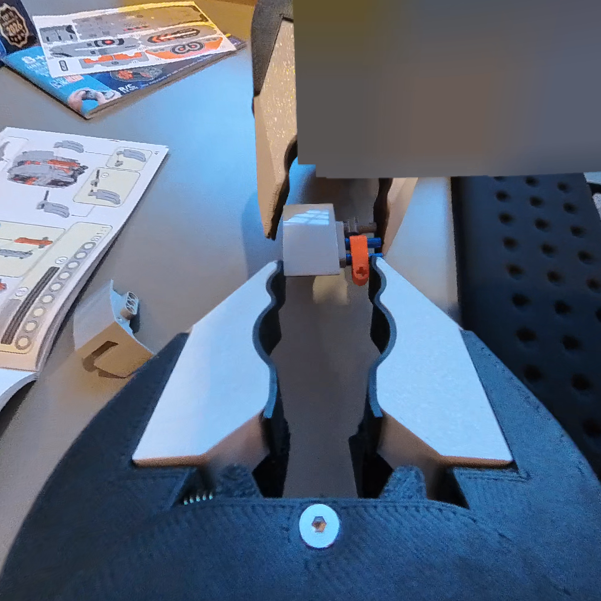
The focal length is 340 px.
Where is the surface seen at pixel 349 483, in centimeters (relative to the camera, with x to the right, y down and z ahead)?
(2.4, 8.4, 15.6)

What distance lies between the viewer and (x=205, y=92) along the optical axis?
31.4cm

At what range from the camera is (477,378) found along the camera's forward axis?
0.076m

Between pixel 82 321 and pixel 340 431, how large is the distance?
146 mm

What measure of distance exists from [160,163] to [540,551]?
0.960 feet

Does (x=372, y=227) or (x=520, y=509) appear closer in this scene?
(x=520, y=509)

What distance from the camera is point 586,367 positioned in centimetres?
15.9

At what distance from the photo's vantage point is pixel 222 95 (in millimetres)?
312

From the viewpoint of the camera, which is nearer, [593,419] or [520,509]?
[520,509]

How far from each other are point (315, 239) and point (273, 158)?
1.67 inches

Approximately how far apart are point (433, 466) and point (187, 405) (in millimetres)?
52

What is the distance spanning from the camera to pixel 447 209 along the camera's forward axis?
242mm

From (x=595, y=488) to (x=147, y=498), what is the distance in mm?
77

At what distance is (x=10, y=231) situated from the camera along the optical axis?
225 millimetres

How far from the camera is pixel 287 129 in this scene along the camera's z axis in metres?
0.153

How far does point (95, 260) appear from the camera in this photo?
0.211 m

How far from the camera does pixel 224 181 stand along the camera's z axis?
0.256m

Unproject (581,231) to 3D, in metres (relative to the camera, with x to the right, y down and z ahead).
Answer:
(0.187, -0.046, 0.204)

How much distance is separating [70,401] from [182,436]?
0.140 m

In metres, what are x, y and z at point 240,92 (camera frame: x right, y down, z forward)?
(-0.054, -0.196, 0.315)
